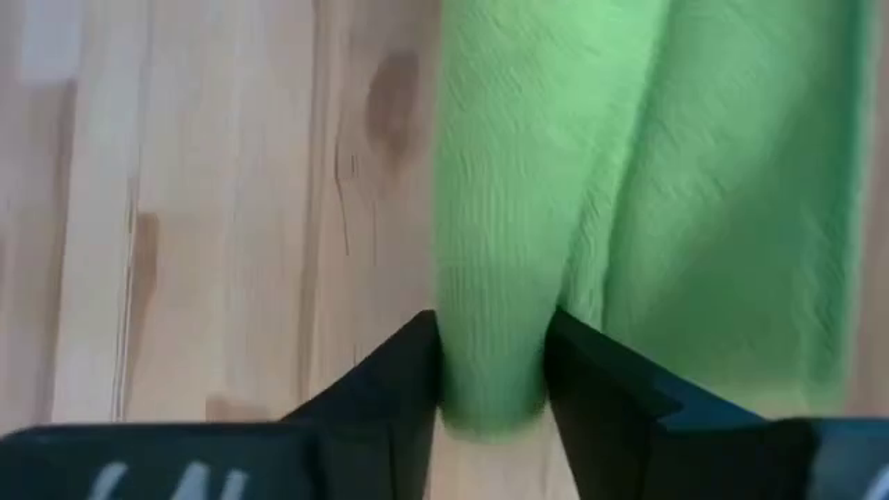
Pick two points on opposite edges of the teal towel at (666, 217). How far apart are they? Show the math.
Actual span: about 8.4 cm
Edges: (435, 217), (857, 217)
Span in pixels = 857 - 435 = 422 px
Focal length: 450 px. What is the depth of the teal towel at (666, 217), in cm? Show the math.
Distance from the camera = focal length * actual span / span in pixels = 450 * 8.4 / 422 = 9.0 cm
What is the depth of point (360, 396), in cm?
6.5
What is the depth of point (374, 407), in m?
0.061
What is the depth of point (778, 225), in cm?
9.1
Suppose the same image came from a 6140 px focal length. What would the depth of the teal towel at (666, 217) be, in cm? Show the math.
Distance from the camera = focal length * actual span / span in pixels = 6140 * 8.4 / 422 = 122.2 cm
